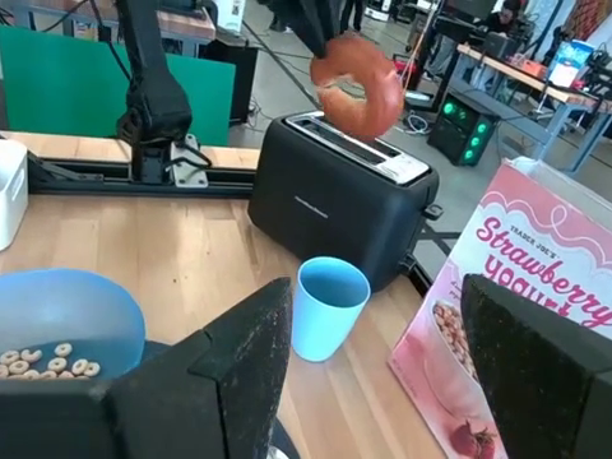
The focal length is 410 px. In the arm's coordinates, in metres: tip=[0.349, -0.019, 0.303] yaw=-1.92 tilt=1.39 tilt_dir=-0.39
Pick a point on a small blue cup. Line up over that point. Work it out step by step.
Small blue cup: pixel (332, 293)
Spot straight below the gripper: below the image
Error right in the image: about 0.042 m
Error up in the image: about 0.283 m
Image right, in the arm's axes = (cos(yaw), sin(yaw)) = (cos(-1.92), sin(-1.92)) = (-0.342, -0.940)
Image up, in the arm's axes = (-sin(yaw), cos(yaw)) = (0.940, -0.342)
Move = error right * image right + error up * image up = 0.042 * (-0.342, -0.940) + 0.283 * (0.940, -0.342) = (0.252, -0.136) m
Goal = tip + move = (0.349, -0.019) + (0.252, -0.136) = (0.601, -0.155) m
Distance to move = sqrt(0.252^2 + (-0.136)^2) = 0.286 m
Lined up before the move (within 0.02 m)? 0.286 >= 0.02, so no
